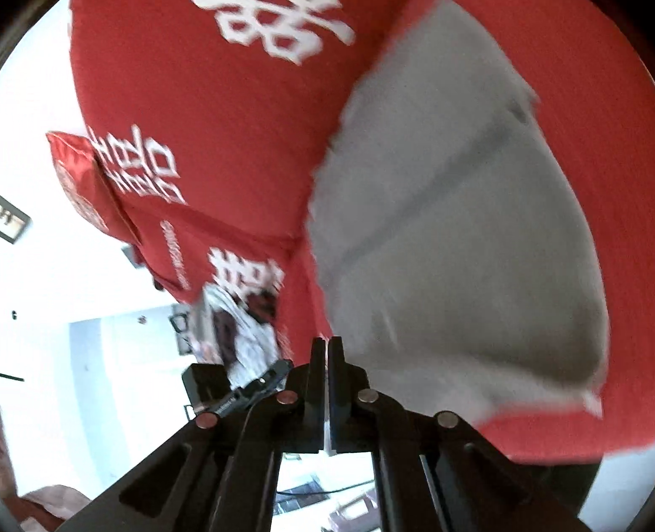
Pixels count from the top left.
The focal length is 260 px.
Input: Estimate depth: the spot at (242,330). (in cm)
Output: around 98.8 cm
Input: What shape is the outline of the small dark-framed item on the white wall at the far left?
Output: It has a rectangular outline.
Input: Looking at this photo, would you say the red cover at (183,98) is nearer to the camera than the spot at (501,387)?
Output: no
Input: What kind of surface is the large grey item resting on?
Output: It is resting on a red fabric surface.
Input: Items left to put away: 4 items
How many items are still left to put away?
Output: 4 items
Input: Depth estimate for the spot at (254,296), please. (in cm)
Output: around 98.1 cm
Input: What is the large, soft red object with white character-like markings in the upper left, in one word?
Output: Cushion
